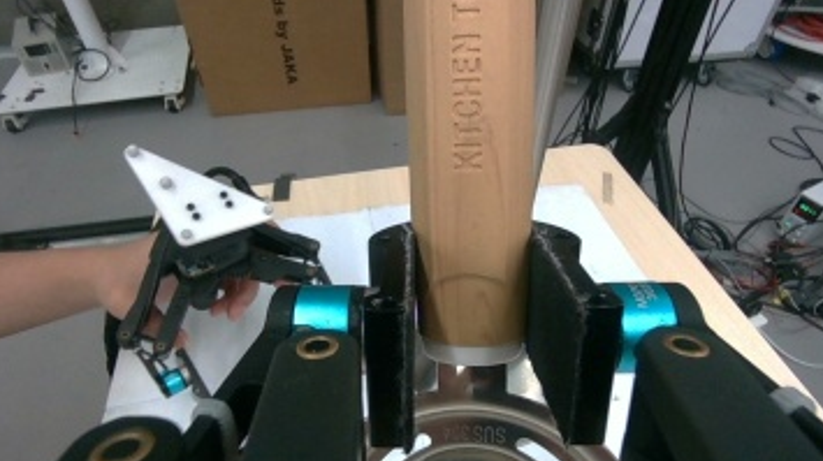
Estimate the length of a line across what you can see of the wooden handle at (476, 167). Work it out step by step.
True size ≈ 2.4 cm
Edges: (411, 167), (532, 167)
Size in pixels = 532 - 411 = 121 px
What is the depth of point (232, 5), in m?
1.670
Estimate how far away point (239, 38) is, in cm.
174.5
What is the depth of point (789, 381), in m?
0.444
